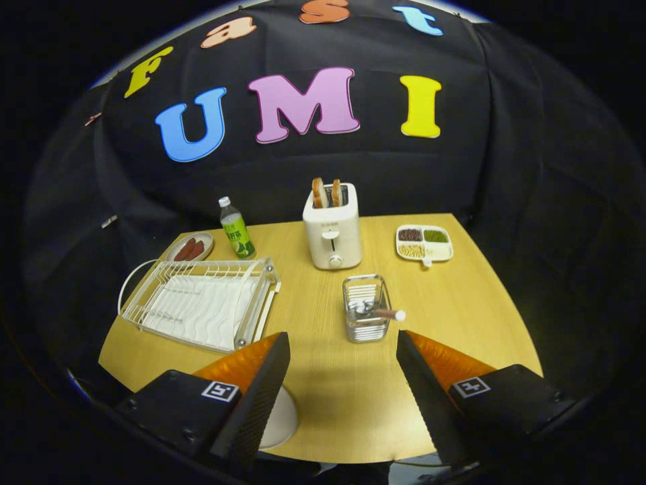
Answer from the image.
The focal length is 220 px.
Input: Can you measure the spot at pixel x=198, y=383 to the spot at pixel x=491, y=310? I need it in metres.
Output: About 0.486 m
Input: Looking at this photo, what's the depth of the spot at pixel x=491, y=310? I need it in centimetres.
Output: About 33.1 cm
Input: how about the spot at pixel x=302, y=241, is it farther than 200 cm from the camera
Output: No
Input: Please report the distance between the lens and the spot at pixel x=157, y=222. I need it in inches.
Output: About 34.6 in
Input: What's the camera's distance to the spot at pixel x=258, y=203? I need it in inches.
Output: About 32.0 in
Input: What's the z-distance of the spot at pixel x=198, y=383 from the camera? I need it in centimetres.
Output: About 6.3 cm
